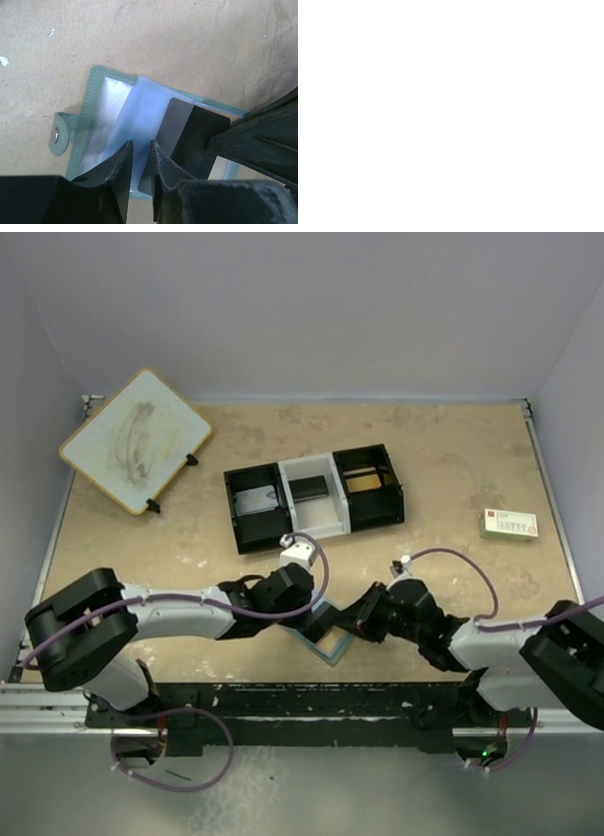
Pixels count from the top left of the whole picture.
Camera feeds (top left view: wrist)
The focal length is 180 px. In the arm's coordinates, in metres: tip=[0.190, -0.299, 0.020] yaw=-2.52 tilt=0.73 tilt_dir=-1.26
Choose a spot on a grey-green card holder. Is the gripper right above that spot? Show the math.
Grey-green card holder: at (95, 89)
Where the gripper would land: (140, 142)
Error right in the image ~ -0.035 m
Error up in the image ~ 0.044 m
Image right, in the arm's axes = (cos(yaw), sin(yaw)) = (cos(-2.52), sin(-2.52)) = (-0.813, -0.582)
Image up, in the arm's axes = (-sin(yaw), cos(yaw)) = (0.582, -0.813)
Move = error right * image right + error up * image up = -0.035 * (-0.813, -0.582) + 0.044 * (0.582, -0.813) = (0.054, -0.015) m
Goal = tip + move = (0.190, -0.299) + (0.054, -0.015) = (0.244, -0.314) m
Distance to move = sqrt(0.054**2 + (-0.015)**2) = 0.056 m
Lined up (within 0.02 m)? 0.056 >= 0.02, so no
